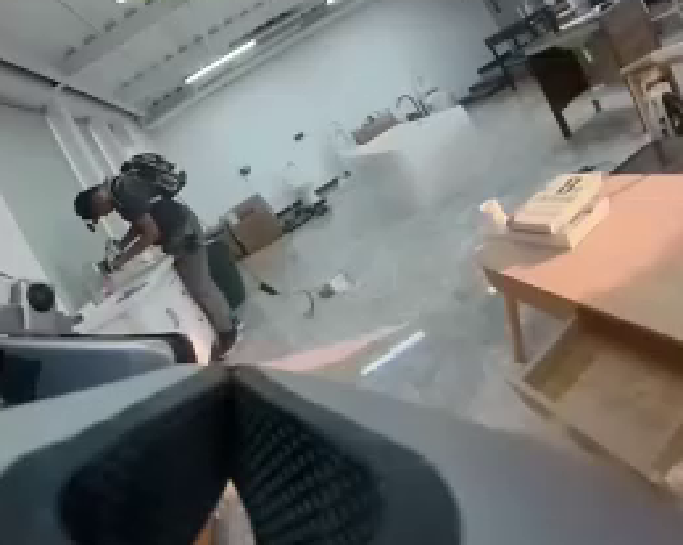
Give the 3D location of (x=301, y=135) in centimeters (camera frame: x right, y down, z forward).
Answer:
(-45.4, -170.1, 479.7)

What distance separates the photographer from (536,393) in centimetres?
85.8

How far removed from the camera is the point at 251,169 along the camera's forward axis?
15.700 feet

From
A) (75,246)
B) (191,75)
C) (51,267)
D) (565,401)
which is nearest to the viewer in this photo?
(565,401)

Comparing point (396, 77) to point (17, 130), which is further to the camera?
point (396, 77)

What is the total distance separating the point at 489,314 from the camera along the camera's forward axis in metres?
1.809

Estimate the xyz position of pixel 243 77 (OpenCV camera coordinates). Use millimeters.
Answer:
(-1147, -2409, 4439)

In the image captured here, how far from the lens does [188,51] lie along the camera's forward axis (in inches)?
162.49

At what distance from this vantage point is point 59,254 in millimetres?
2400

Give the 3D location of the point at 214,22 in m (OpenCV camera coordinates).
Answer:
(-1.449, -3.044, 4.046)

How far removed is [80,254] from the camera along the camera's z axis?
104.75 inches

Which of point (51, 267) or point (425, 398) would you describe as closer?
point (425, 398)

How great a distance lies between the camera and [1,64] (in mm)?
2001

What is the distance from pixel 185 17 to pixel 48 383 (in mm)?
4562

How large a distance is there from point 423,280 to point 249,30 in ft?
12.630

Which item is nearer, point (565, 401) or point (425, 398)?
point (565, 401)

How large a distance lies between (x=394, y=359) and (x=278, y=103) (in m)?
3.817

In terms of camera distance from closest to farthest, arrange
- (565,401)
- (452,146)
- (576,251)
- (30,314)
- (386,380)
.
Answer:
(30,314) < (565,401) < (576,251) < (386,380) < (452,146)

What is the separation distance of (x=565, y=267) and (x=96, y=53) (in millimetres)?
3948

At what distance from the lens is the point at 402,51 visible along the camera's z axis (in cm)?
467.5

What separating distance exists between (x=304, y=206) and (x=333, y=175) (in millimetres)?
549

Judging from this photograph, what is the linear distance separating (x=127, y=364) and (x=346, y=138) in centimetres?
507.4

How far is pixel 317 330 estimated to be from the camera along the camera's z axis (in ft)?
8.223
